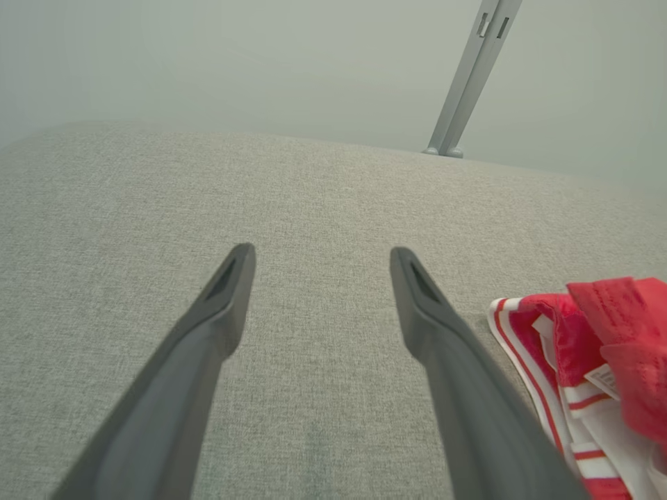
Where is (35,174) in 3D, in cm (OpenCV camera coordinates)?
(-24.7, -6.2, 25.8)

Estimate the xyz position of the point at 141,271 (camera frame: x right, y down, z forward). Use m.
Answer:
(-0.121, 0.014, 0.206)

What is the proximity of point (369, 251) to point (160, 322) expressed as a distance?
145mm

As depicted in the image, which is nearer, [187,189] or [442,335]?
[442,335]

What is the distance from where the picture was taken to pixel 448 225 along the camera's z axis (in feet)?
0.931

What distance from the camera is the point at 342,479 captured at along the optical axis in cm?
15.5

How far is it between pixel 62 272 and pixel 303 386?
0.537 ft

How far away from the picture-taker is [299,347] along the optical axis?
0.190 meters

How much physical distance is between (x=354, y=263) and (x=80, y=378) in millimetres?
170

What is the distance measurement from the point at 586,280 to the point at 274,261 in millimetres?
235

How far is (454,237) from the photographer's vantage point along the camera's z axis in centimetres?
27.4

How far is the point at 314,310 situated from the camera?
0.208 meters

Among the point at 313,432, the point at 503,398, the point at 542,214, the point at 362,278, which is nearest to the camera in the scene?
the point at 503,398

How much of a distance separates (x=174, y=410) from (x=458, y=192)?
30.8 cm

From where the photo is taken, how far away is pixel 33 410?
0.478 ft

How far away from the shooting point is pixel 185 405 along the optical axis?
0.064 m

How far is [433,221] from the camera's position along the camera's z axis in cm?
28.3

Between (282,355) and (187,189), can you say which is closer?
(282,355)

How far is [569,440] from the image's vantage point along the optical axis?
17.8cm

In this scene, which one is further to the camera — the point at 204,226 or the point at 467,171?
the point at 467,171

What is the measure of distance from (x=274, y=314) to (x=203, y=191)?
128mm

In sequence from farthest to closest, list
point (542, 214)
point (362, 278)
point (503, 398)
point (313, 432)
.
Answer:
point (542, 214), point (362, 278), point (313, 432), point (503, 398)

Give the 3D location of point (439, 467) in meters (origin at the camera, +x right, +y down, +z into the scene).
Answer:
(0.050, 0.104, 0.165)
